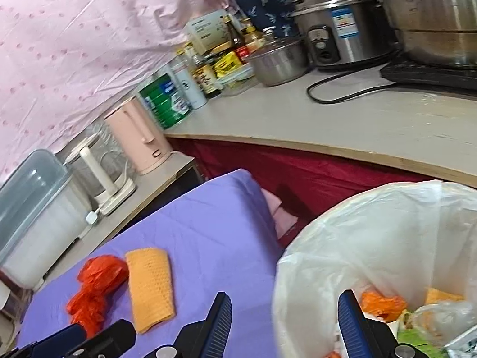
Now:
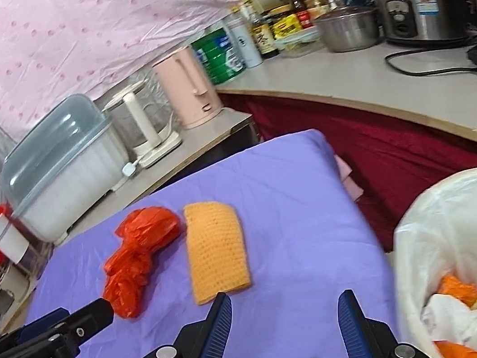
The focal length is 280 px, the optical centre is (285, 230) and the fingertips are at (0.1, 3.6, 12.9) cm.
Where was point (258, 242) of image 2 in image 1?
[182, 280]
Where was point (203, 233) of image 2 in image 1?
[140, 276]
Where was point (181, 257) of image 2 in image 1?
[128, 296]
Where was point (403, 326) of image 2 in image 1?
[279, 354]
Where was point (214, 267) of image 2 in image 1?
[147, 304]
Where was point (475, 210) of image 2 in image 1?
[375, 230]
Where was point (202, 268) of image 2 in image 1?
[139, 305]
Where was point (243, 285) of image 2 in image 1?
[168, 316]
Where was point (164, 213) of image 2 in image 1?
[111, 260]
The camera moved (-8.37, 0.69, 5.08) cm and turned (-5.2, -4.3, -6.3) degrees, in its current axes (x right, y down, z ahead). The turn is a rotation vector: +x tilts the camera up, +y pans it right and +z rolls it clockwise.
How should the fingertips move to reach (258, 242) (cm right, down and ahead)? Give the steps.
In image 1: (182, 280)
Lens distortion: too large to triangulate
Depth ~ 31.5 cm
Right of the camera = (x - centre x) * depth / focal length = (258 - 285) * 31.5 / 280 = -3.0 cm
Down from the camera = (y - centre y) * depth / focal length = (242 - 230) * 31.5 / 280 = 1.4 cm
From the fingertips = (right, down, depth) - fingertips = (-3.0, 1.4, 31.5) - (0.1, 3.6, 12.9) = (-3.1, -2.2, 18.6) cm
Between the fingers? no
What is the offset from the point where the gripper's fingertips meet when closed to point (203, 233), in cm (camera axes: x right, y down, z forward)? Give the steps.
In image 1: (140, 276)
Lens distortion: too large to triangulate
Depth ~ 31.4 cm
Right of the camera ~ -9.4 cm
Down from the camera ~ 0.4 cm
From the fingertips = (right, down, depth) - fingertips = (-9.4, 0.4, 31.4) - (0.1, 3.6, 12.9) = (-9.5, -3.2, 18.5) cm
Between the fingers? no
